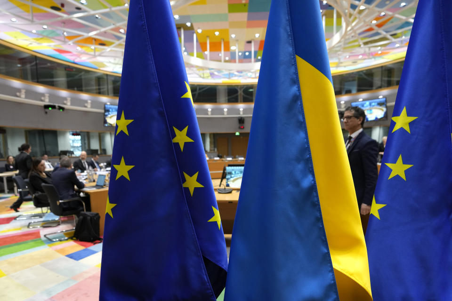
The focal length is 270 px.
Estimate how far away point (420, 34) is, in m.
1.240
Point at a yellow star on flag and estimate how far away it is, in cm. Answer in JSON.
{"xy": [398, 168], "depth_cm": 124.0}
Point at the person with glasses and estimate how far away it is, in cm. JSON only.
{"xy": [361, 159], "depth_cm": 255.5}
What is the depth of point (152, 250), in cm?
114.5
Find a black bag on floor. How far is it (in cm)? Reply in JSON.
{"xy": [88, 227], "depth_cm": 398.3}
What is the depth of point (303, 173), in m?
1.076
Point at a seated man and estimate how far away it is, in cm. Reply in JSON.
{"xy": [68, 184], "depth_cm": 425.1}
